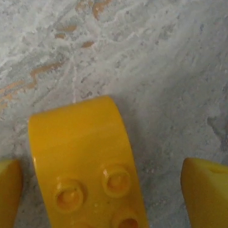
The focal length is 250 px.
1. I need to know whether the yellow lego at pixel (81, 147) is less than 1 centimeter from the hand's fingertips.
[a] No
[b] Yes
[a]
